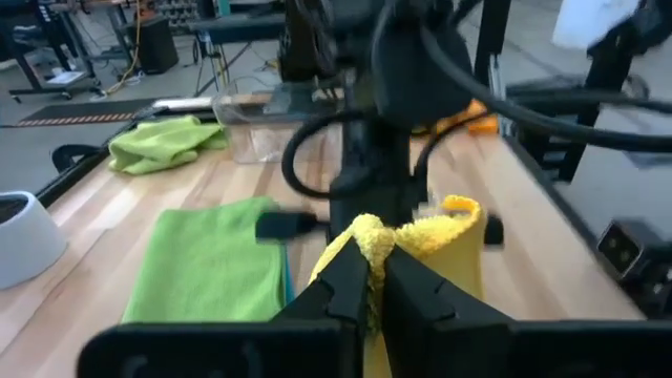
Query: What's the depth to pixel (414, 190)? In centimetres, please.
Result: 21.1 centimetres
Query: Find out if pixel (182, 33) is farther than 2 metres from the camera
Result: yes
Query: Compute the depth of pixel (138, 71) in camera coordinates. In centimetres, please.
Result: 402.8 centimetres
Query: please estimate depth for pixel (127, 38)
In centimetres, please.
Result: 395.3 centimetres
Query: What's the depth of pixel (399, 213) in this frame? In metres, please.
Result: 0.210 metres
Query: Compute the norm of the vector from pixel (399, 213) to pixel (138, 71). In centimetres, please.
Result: 475.7 centimetres
